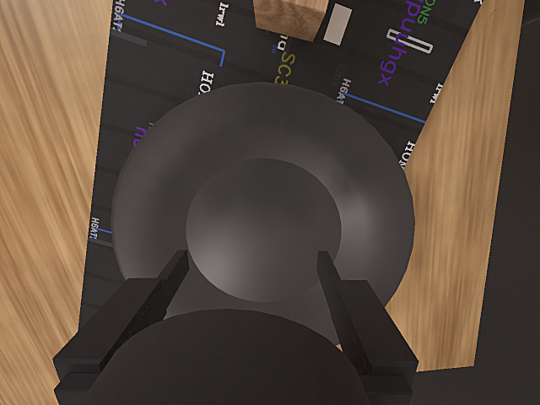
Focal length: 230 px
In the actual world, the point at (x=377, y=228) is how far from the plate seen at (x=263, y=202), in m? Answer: About 0.092m.
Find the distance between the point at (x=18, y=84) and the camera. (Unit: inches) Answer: About 6.6in.
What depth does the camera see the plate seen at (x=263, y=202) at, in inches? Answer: About 7.3in.
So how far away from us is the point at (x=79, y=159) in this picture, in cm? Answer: About 18.3cm.
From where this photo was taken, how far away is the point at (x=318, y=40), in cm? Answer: About 15.8cm.
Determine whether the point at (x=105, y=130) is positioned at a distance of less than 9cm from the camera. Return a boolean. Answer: False
